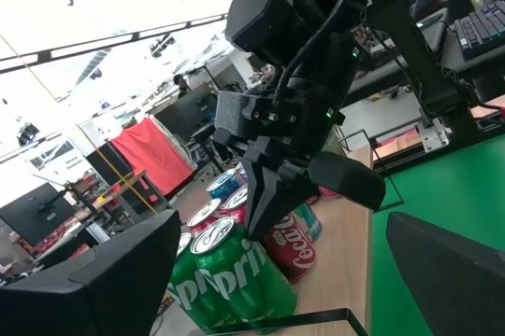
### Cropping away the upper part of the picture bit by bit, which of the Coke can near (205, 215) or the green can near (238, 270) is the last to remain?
the green can

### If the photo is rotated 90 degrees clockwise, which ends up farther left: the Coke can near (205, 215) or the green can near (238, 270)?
the green can

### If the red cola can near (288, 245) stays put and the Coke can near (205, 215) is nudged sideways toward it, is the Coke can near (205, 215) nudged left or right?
right

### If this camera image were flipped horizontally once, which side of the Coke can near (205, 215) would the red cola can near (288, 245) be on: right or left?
left

